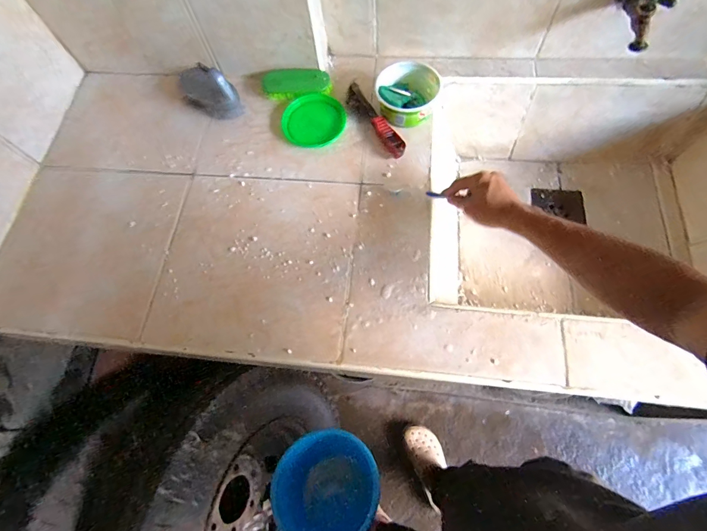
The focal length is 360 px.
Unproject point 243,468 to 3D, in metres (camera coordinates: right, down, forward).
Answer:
(-0.294, 0.539, 0.967)

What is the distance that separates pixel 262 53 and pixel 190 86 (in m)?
0.146

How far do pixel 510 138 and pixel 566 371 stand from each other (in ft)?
1.727

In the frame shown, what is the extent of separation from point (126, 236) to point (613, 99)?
946 millimetres

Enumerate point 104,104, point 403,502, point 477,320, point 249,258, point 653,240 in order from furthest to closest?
point 403,502, point 653,240, point 104,104, point 249,258, point 477,320

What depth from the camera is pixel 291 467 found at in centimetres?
53.8

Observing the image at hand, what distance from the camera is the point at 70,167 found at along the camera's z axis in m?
0.664

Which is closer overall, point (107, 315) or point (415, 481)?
point (107, 315)

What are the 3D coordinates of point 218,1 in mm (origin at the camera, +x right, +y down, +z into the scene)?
(-222, -432, 594)

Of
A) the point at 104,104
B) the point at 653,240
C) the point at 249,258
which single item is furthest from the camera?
the point at 653,240

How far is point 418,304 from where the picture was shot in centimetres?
53.4

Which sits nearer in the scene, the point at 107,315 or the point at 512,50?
the point at 107,315

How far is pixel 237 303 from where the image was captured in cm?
55.6

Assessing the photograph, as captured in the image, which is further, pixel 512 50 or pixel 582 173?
pixel 582 173

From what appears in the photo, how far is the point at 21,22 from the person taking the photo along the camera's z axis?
2.047ft

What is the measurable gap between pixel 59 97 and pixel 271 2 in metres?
0.484

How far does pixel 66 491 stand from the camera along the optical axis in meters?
0.674

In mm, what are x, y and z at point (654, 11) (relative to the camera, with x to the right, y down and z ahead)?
(446, -377, 539)

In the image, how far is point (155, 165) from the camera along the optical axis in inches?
26.48

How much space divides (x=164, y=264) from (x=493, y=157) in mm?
716

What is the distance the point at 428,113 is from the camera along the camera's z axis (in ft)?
2.167

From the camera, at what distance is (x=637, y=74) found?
0.708 metres

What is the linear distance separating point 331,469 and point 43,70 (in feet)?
2.879
